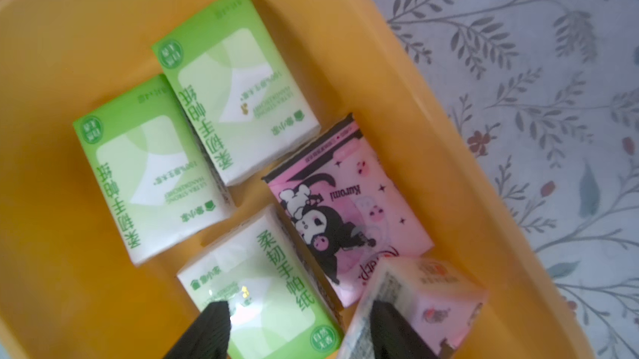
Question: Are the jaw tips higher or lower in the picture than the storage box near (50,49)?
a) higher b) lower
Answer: b

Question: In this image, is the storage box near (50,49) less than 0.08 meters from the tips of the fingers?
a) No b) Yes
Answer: a

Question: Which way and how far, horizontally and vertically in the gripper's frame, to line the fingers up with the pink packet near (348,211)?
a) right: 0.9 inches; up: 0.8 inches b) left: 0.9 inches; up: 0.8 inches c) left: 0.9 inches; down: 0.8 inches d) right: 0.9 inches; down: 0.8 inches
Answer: a

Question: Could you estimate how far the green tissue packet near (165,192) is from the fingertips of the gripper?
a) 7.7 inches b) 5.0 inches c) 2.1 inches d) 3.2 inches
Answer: d

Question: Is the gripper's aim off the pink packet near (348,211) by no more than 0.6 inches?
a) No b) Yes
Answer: a

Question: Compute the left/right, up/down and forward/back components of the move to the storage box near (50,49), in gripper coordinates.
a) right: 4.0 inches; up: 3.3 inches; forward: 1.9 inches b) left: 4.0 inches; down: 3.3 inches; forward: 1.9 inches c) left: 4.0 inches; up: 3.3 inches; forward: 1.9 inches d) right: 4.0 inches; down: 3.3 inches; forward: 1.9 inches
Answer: c

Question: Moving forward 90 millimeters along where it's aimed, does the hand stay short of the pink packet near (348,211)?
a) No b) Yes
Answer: a

